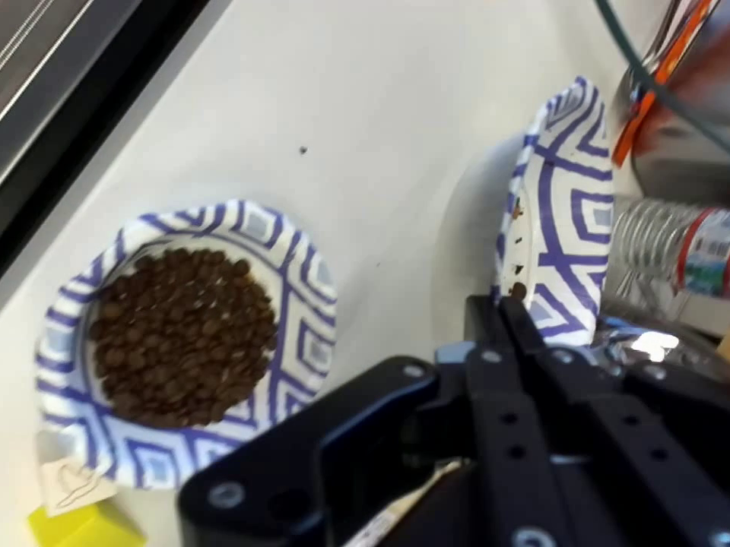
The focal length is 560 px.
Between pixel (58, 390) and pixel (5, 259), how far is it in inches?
3.2 inches or so.
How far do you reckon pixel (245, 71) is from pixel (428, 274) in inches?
Straight line: 7.6 inches.
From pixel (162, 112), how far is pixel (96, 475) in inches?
Straight line: 7.2 inches.
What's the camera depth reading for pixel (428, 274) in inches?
Roughly 16.3 inches from the viewpoint.
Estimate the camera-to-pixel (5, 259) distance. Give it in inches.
That's 11.8 inches.
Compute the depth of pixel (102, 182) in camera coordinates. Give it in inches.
Approximately 10.6 inches.
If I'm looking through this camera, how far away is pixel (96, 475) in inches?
About 11.1 inches from the camera.
